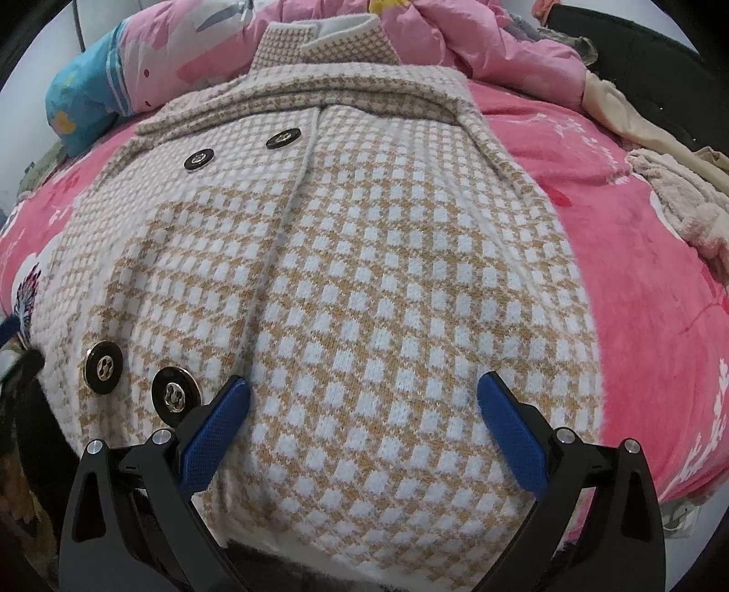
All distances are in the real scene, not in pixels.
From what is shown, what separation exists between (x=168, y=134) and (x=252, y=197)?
21.4cm

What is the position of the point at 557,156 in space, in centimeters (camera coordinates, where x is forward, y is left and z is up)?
(20.3, -19.6, 14.6)

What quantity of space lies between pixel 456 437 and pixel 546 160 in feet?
0.840

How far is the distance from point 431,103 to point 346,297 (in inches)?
8.28

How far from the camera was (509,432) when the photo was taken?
0.076 metres

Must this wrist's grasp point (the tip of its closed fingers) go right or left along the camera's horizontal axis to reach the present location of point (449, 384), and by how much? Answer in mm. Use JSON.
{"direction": "right", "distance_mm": 32}

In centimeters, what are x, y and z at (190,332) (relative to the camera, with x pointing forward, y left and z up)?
(10.2, 7.2, -1.3)

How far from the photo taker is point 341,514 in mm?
81

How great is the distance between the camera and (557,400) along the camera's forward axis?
0.287 ft

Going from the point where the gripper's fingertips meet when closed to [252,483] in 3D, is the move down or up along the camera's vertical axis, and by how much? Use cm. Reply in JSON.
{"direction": "down", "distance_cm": 3.3}

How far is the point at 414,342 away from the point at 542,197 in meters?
0.120

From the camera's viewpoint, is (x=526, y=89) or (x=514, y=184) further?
(x=526, y=89)

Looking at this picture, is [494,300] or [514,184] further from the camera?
[514,184]

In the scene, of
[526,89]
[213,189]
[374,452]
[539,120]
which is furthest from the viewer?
[526,89]

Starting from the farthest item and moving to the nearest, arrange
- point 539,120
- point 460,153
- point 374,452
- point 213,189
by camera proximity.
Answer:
1. point 539,120
2. point 460,153
3. point 213,189
4. point 374,452

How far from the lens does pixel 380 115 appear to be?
0.205 m

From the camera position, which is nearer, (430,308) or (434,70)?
(430,308)

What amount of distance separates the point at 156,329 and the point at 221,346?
39mm

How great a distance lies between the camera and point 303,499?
0.272 feet

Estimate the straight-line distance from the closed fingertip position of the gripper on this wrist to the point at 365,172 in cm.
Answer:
10.8

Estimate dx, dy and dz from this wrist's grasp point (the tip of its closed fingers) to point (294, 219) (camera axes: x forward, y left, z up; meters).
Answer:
(0.004, 0.035, 0.078)

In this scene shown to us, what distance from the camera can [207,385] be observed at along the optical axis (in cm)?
9.6

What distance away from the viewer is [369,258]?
12.1 cm

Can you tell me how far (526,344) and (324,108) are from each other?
23.5 centimetres

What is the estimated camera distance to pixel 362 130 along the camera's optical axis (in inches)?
6.66

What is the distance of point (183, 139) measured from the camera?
0.683 feet

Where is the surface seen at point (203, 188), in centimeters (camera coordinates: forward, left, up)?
(13.4, 9.1, 6.5)
